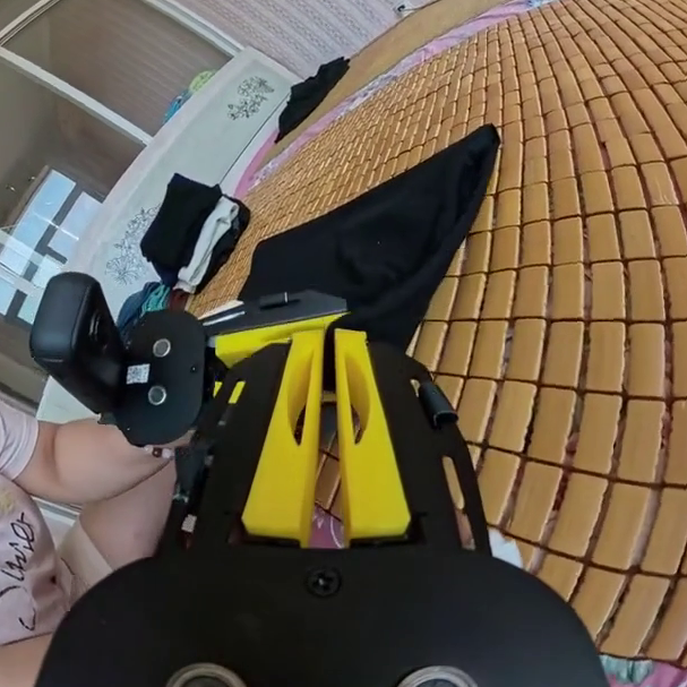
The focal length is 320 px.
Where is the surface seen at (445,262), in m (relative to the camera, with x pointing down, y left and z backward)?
(-0.062, -0.079, -0.232)

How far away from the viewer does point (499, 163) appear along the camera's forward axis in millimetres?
243

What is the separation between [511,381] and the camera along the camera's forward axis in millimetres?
165

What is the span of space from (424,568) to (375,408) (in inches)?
1.72

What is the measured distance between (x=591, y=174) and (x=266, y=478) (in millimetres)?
264

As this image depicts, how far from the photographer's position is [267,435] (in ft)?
0.248

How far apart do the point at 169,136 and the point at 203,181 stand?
0.304 m

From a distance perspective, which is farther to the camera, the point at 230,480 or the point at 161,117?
the point at 161,117

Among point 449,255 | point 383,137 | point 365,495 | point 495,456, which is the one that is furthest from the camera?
point 383,137

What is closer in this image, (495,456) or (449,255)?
(495,456)

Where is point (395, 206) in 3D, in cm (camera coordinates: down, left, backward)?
(-14.6, -5.7, -31.7)

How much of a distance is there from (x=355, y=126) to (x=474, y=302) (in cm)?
60.4

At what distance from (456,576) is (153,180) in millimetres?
1632

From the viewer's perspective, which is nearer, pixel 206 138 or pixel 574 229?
pixel 574 229

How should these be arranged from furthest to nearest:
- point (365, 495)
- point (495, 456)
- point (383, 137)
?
point (383, 137) > point (495, 456) > point (365, 495)

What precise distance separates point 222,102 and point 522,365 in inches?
73.70

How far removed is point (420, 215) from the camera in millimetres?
279

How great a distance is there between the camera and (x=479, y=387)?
0.585 feet

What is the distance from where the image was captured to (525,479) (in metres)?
0.137

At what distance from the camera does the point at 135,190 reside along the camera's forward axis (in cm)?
113.0

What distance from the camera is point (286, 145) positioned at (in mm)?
1134

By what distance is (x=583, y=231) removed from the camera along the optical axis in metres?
0.161

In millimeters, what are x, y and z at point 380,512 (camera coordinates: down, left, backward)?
(35, -8, -61)
